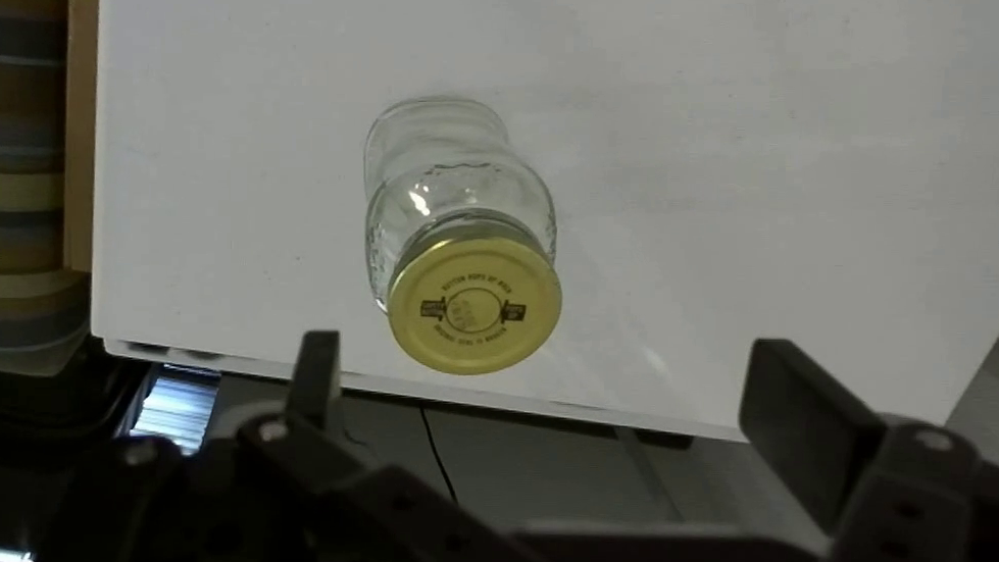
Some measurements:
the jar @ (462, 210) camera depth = 283 mm
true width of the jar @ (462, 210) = 78 mm
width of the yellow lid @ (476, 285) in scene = 64 mm
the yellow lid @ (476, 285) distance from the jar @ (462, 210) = 29 mm
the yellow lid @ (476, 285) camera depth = 275 mm
